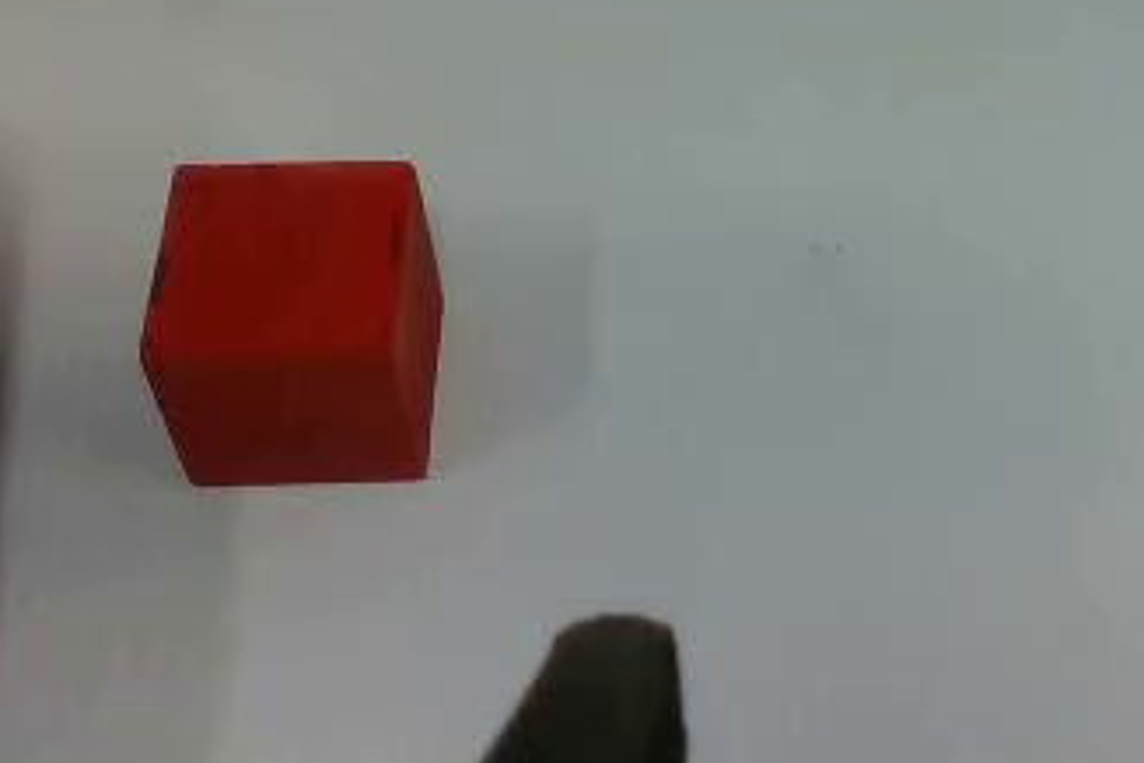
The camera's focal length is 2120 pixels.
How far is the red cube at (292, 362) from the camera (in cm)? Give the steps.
True span ~ 6.7 cm
Edge pixels: (292, 162), (292, 484)
Span in pixels = 484 - 162 = 322 px
Distance from the camera = focal length * true span / span in pixels = 2120 * 6.7 / 322 = 44.1 cm
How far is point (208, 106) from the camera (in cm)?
51.5
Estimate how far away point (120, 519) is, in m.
0.44
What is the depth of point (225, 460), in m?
0.44
